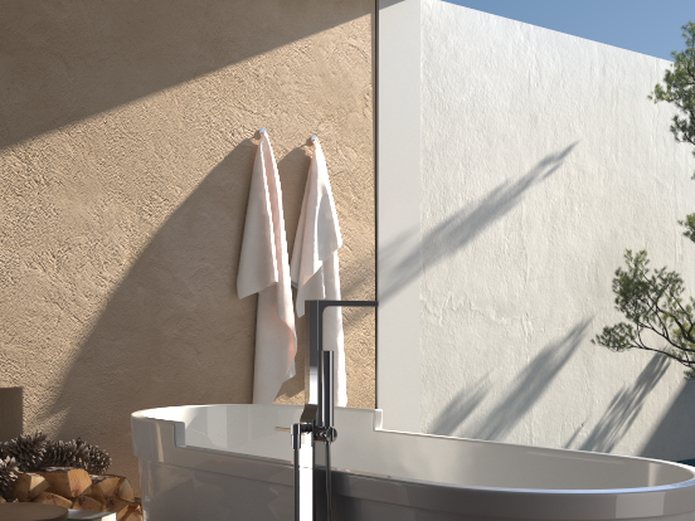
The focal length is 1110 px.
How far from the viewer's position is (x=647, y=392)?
325 inches

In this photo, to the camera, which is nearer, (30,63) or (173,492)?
(173,492)

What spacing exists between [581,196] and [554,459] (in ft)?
15.1

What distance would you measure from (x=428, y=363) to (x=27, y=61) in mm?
2991

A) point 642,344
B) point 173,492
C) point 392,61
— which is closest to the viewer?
point 173,492

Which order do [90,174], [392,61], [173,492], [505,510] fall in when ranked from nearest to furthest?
[505,510] → [173,492] → [90,174] → [392,61]

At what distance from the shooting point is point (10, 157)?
497 cm

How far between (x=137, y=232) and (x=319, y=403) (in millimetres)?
2726

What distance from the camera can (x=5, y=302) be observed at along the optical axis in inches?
194

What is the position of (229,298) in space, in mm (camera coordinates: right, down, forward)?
(-612, 200, 5757)

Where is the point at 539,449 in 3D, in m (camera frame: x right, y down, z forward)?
(0.60, 0.59, 3.48)

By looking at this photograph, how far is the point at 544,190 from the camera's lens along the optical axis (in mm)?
7538

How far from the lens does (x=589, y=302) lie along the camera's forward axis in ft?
25.7

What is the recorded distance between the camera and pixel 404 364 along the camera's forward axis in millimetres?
6592

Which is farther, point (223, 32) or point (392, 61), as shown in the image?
point (392, 61)

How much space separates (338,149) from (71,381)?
209cm

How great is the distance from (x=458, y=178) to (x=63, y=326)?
2.86 metres

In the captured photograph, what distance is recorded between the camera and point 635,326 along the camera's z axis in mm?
8180

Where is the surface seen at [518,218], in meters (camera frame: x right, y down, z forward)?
(1.10, -0.27, 7.35)

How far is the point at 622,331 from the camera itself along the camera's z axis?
741cm

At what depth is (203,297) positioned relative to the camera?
5.64 meters

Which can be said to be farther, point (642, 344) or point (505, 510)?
point (642, 344)

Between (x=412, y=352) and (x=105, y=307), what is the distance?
2094 millimetres
